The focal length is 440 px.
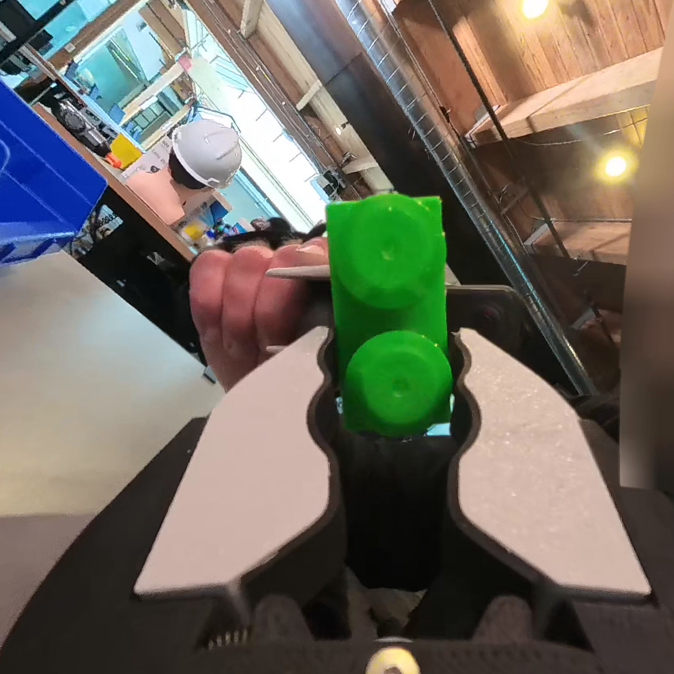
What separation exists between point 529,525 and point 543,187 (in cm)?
467.0

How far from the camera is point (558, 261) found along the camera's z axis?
4337 mm

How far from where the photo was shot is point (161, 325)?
1.994 metres

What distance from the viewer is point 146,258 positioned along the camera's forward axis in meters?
1.691

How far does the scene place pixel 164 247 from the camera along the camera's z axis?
5.395 feet

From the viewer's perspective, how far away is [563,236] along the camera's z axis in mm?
4067

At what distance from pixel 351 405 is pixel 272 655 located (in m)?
0.069

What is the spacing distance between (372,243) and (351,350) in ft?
0.104

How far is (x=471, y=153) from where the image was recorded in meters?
4.244

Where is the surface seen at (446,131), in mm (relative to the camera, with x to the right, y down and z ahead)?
(955, -1718, 3757)

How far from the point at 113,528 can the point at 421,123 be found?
412.8 cm

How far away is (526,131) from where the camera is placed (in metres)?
3.326

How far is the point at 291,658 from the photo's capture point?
4.9 cm

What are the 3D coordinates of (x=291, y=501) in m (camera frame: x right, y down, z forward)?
(-0.007, 0.028, 0.074)

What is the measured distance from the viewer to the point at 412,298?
0.359ft

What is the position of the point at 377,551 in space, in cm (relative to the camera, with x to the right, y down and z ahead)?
(4.1, 20.3, 40.3)
